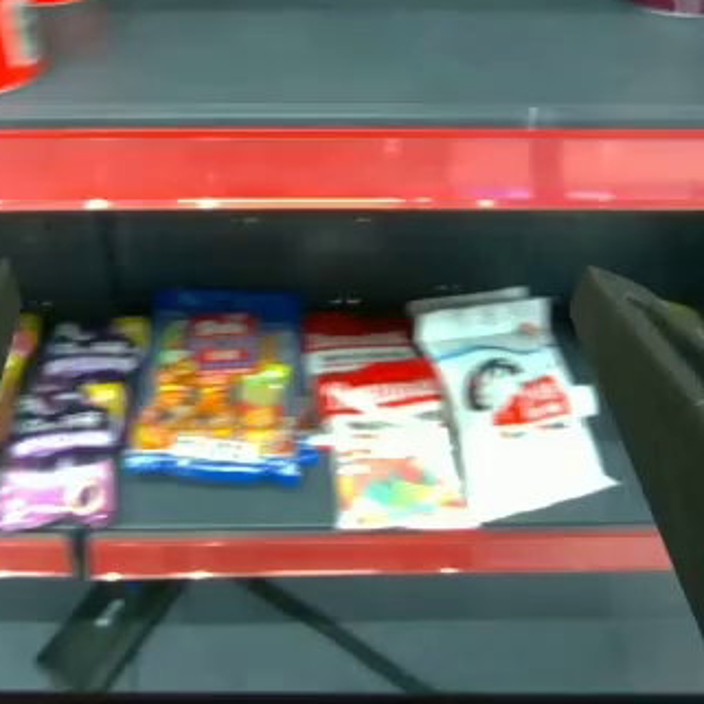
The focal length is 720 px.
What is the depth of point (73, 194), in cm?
37.0
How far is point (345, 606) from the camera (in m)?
1.001
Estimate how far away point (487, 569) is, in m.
0.678
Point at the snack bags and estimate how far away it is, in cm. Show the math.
Location: (216, 384)
Endpoints: (144, 378), (301, 394)
Apparent span = √((301 - 144)² + (394 - 378)²) = 158 px
Actual span ≈ 16.0 cm
Distance from the camera = focal length · actual span / apparent span = 720 · 16.0 / 158 = 72.9 cm
